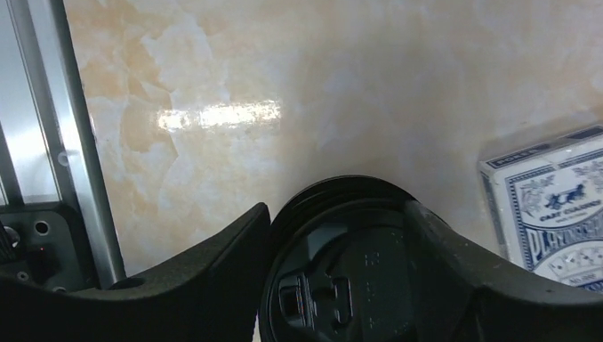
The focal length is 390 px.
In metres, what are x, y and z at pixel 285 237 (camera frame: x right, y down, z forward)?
(-0.007, 0.028, 0.167)

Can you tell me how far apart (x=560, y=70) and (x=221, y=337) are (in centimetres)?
19.2

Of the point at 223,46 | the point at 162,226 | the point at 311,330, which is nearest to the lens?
the point at 311,330

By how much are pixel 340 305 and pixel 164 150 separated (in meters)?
0.120

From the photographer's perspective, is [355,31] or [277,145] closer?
[355,31]

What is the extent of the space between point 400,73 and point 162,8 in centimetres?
11.9

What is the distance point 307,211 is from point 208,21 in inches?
4.04

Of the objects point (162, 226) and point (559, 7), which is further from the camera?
point (162, 226)

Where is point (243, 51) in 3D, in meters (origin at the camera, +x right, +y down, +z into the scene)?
(-0.028, -0.059, 0.190)

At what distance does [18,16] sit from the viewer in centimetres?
19.5

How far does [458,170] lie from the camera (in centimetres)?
19.7

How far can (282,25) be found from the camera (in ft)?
0.604

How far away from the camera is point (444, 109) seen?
18.8 centimetres

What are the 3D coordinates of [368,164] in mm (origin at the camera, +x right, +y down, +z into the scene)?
(36, -4, 201)

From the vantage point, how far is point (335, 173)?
0.204 metres

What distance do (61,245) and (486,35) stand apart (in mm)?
248

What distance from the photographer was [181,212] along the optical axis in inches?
8.58

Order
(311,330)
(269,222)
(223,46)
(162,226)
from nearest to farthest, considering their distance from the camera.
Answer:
1. (269,222)
2. (311,330)
3. (223,46)
4. (162,226)

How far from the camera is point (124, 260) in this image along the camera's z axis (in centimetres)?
23.0

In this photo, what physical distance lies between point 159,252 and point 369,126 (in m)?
0.138

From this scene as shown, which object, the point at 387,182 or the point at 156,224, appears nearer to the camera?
the point at 387,182

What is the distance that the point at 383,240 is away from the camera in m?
0.164

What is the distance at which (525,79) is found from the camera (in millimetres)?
180
